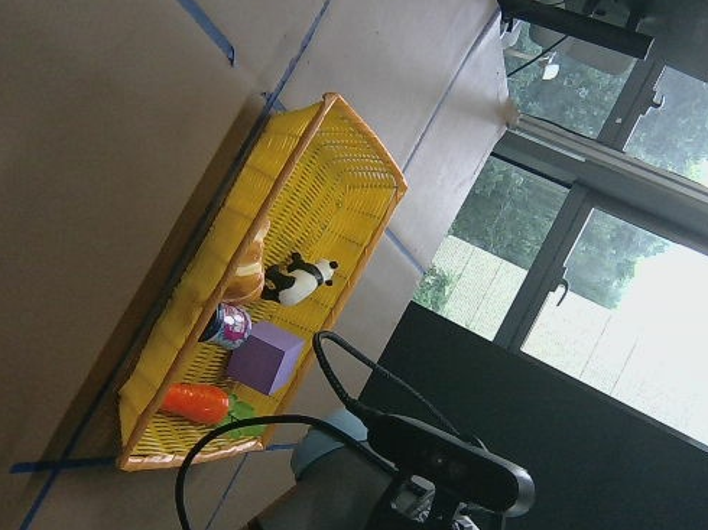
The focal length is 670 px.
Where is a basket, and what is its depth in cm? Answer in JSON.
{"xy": [318, 175], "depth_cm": 79.8}
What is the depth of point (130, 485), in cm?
75.5
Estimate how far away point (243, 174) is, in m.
0.656
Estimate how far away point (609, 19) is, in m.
1.255
